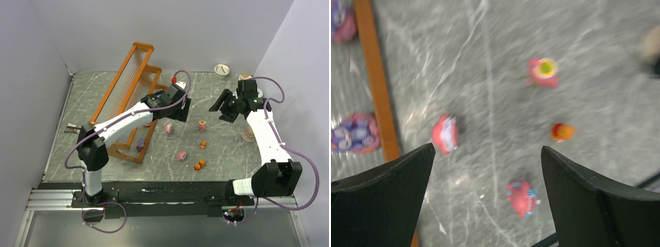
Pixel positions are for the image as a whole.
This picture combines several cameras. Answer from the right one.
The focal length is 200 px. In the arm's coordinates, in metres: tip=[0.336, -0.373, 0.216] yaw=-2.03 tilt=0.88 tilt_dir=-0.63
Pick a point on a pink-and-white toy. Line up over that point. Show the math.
Pink-and-white toy: at (445, 135)
Spot straight below the gripper: (468, 132)
Gap right in the picture ≈ -0.036 m
Gap up in the picture ≈ 0.001 m
Picture right, in the arm's axes = (cos(yaw), sin(yaw)) = (cos(-2.03), sin(-2.03)) = (-0.443, -0.896)
Picture up, in the arm's axes = (-sin(yaw), cos(yaw)) = (0.896, -0.443)
Move = gap right * picture right + gap up * picture up = -0.036 * (-0.443, -0.896) + 0.001 * (0.896, -0.443) = (0.017, 0.032) m
Target = tip + move = (0.336, -0.373) + (0.017, 0.032) = (0.353, -0.341) m
Distance to move = sqrt(0.017^2 + 0.032^2) = 0.036 m
Lined up before moving (within 0.02 m)? 0.036 >= 0.02, so no
